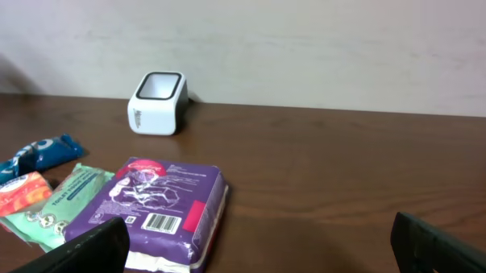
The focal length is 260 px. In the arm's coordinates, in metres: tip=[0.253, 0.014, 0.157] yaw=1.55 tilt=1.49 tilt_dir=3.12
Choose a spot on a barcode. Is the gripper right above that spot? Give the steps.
Barcode: at (163, 223)
Going straight down, the gripper lands: below the image
Offset right in the image ≈ -0.083 m
Offset up in the image ≈ 0.103 m
Image right, in the arm's axes = (cos(yaw), sin(yaw)) = (cos(1.55), sin(1.55)) = (0.021, 1.000)
Image up, in the arm's axes = (-sin(yaw), cos(yaw)) = (-1.000, 0.021)
Move = offset right × image right + offset up × image up = -0.083 × (0.021, 1.000) + 0.103 × (-1.000, 0.021) = (-0.105, -0.081) m
New position = tip + move = (0.253, 0.014) + (-0.105, -0.081) = (0.148, -0.067) m
Length of the move = √((-0.105)² + (-0.081)²) = 0.133 m
Lined up (within 0.02 m)? 0.133 ≥ 0.02, so no
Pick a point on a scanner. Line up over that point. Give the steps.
Scanner: at (157, 102)
Going straight down, the gripper lands: below the image
Offset right in the image ≈ -0.174 m
Offset up in the image ≈ 0.363 m
Image right, in the arm's axes = (cos(yaw), sin(yaw)) = (cos(1.55), sin(1.55)) = (0.021, 1.000)
Image up, in the arm's axes = (-sin(yaw), cos(yaw)) = (-1.000, 0.021)
Move = offset right × image right + offset up × image up = -0.174 × (0.021, 1.000) + 0.363 × (-1.000, 0.021) = (-0.367, -0.166) m
New position = tip + move = (0.253, 0.014) + (-0.367, -0.166) = (-0.114, -0.152) m
Length of the move = √((-0.367)² + (-0.166)²) = 0.403 m
Lined up before the move (within 0.02 m)? 0.403 ≥ 0.02, so no
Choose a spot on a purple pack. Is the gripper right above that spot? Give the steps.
Purple pack: at (154, 210)
Going straight down, the gripper lands: below the image
Offset right in the image ≈ -0.096 m
Offset up in the image ≈ 0.118 m
Image right, in the arm's axes = (cos(yaw), sin(yaw)) = (cos(1.55), sin(1.55)) = (0.021, 1.000)
Image up, in the arm's axes = (-sin(yaw), cos(yaw)) = (-1.000, 0.021)
Move = offset right × image right + offset up × image up = -0.096 × (0.021, 1.000) + 0.118 × (-1.000, 0.021) = (-0.120, -0.094) m
New position = tip + move = (0.253, 0.014) + (-0.120, -0.094) = (0.133, -0.080) m
Length of the move = √((-0.120)² + (-0.094)²) = 0.152 m
Lined up (within 0.02 m)? 0.152 ≥ 0.02, so no
